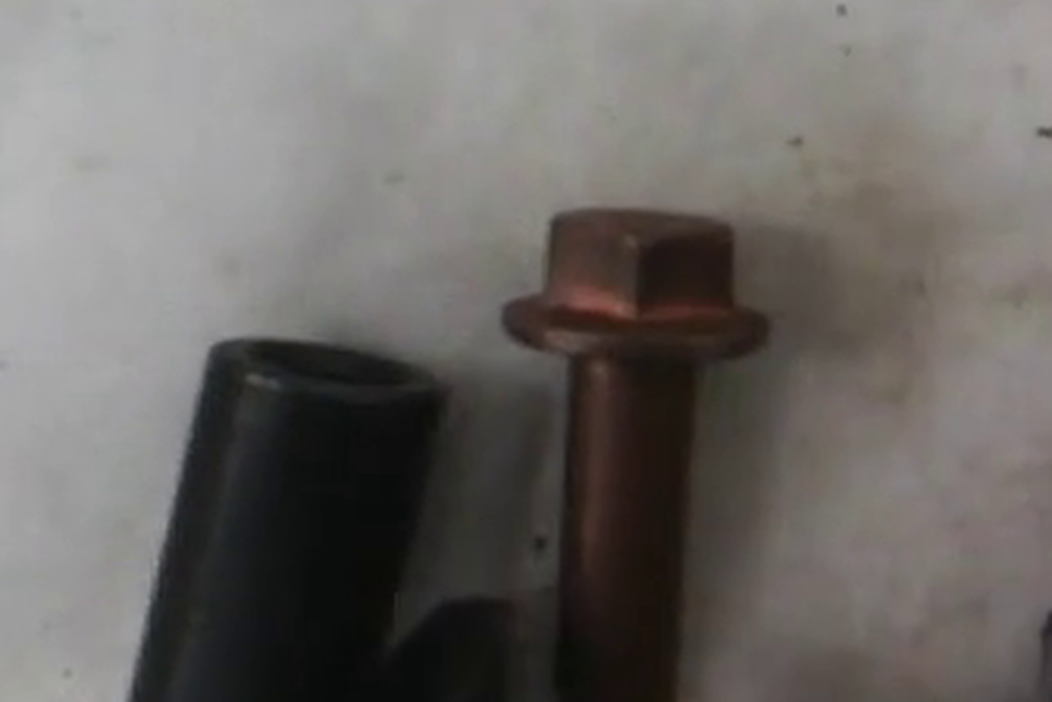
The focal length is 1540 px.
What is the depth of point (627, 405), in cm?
11.2
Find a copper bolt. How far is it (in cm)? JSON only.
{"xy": [634, 628], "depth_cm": 11.4}
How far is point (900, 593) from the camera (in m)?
0.125
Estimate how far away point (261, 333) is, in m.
0.124
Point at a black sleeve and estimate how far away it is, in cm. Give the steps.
Position in the image: (280, 568)
Opposite edges: (162, 561), (393, 616)
Size in the image = √((393 - 162)² + (616 - 561)²) = 237 px
Real size ≈ 1.7 cm
Depth = focal length · real size / size in the image = 1540 · 1.7 / 237 = 11.0 cm
